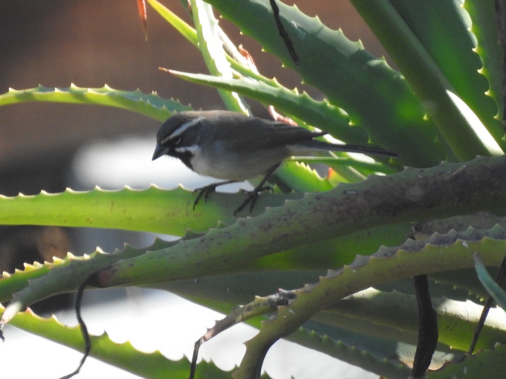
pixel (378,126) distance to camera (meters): 0.335
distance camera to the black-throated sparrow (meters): 0.488
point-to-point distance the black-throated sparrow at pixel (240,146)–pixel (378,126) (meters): 0.162
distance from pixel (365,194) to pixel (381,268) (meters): 0.023
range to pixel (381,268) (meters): 0.256
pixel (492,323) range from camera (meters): 0.281
